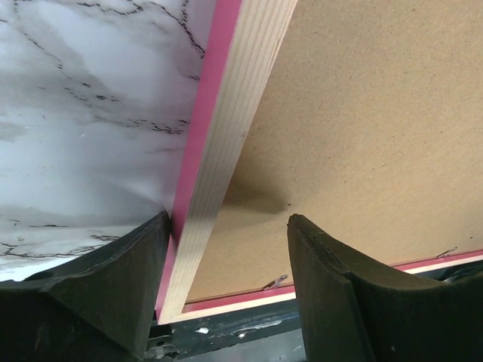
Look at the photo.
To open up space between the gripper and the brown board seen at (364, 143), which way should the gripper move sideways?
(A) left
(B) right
A
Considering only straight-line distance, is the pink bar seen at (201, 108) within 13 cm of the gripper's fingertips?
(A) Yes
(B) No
A
